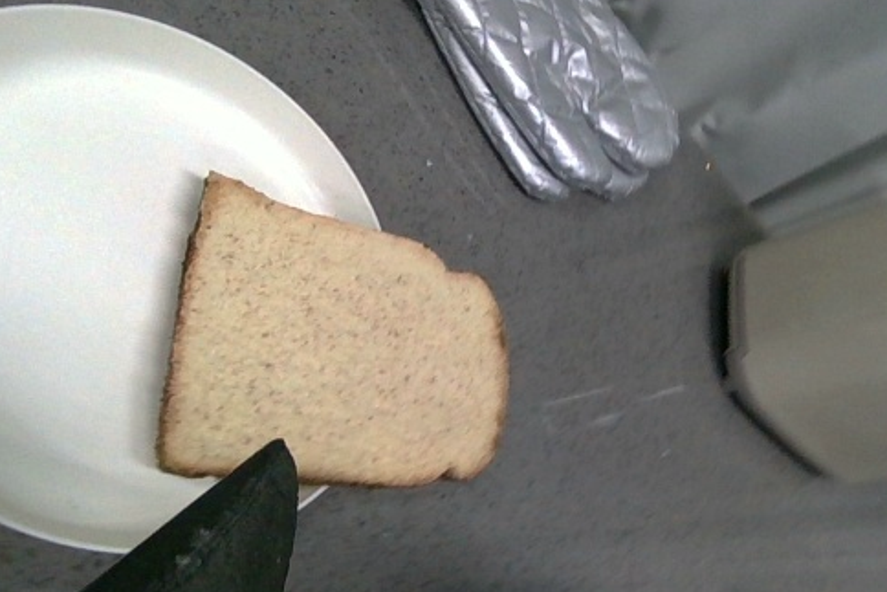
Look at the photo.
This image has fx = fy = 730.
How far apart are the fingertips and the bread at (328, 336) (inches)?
7.7 inches
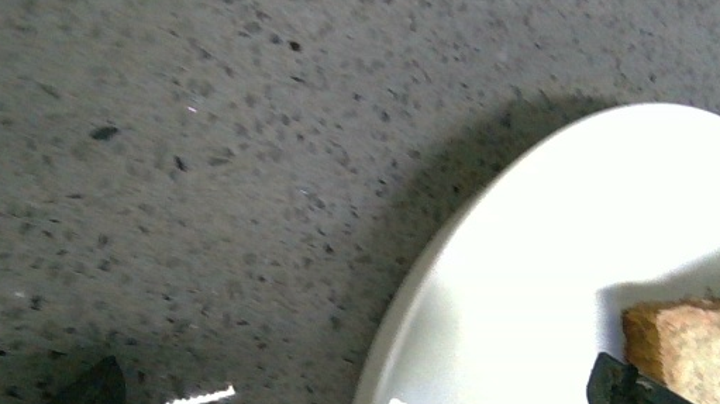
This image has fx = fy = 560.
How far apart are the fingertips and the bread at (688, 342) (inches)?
3.8 inches
